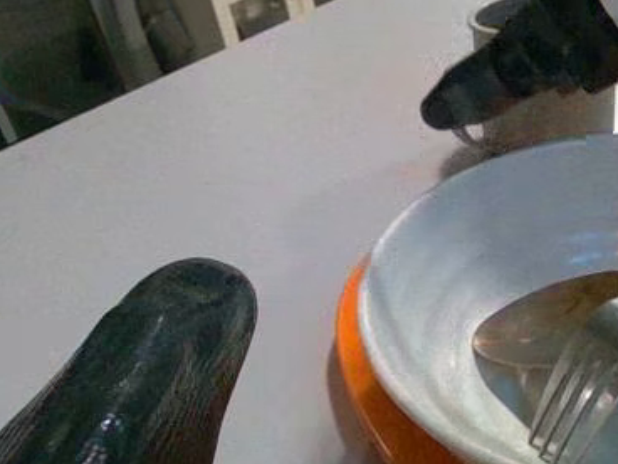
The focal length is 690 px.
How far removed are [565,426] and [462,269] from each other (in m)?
0.072

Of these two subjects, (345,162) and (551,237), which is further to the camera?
(345,162)

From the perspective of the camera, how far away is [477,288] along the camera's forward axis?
0.244 metres

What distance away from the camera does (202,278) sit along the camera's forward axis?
92 millimetres

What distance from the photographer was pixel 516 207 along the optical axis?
9.98 inches

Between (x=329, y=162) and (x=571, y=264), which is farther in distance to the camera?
(x=329, y=162)

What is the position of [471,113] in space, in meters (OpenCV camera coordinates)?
(0.080, -0.058, 0.332)

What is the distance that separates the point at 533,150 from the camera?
254mm

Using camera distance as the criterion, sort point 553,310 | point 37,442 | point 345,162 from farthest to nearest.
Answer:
point 345,162
point 553,310
point 37,442

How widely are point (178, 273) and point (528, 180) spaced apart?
191 mm

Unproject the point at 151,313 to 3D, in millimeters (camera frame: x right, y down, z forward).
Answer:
(-18, 9, 80)

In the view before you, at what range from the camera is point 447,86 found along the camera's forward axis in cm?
33.5

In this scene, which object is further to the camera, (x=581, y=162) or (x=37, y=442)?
(x=581, y=162)

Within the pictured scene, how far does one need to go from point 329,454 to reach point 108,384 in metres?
0.186

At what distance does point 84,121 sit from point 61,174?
105mm

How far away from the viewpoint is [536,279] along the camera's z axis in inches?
9.71

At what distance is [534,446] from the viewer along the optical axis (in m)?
0.195

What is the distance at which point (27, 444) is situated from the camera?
0.210 feet

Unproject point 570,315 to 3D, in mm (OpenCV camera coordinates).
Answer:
(87, 28, 220)

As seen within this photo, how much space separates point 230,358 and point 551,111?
29.9cm

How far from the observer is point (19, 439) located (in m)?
0.065

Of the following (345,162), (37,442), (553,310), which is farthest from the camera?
(345,162)

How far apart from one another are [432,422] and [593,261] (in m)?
0.116
